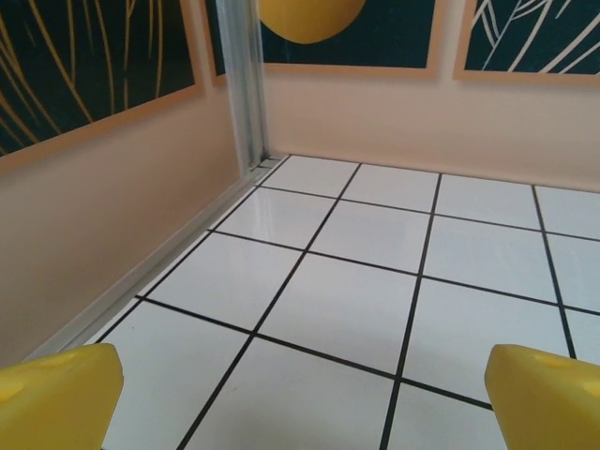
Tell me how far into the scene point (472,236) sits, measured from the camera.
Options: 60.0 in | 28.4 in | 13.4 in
13.4 in
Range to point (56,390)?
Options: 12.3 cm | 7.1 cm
7.1 cm
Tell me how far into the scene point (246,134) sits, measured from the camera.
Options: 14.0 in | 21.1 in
21.1 in
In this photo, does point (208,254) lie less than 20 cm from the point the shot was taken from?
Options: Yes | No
No
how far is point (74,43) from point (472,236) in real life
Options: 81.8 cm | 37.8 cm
37.8 cm
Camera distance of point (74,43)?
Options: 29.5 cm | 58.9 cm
29.5 cm
